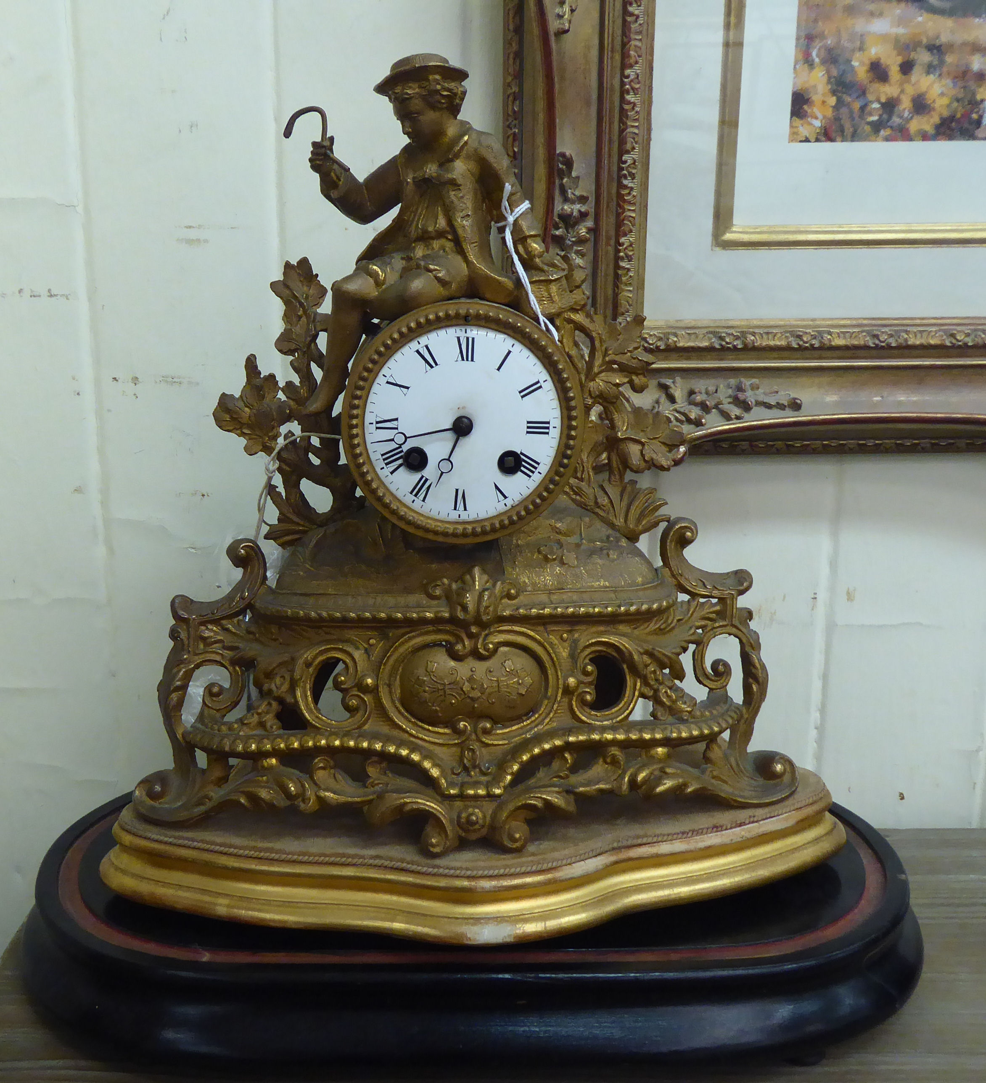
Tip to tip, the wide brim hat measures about 36 mm.
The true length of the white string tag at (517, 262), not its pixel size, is 67 mm.
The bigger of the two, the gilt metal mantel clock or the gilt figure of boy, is the gilt metal mantel clock.
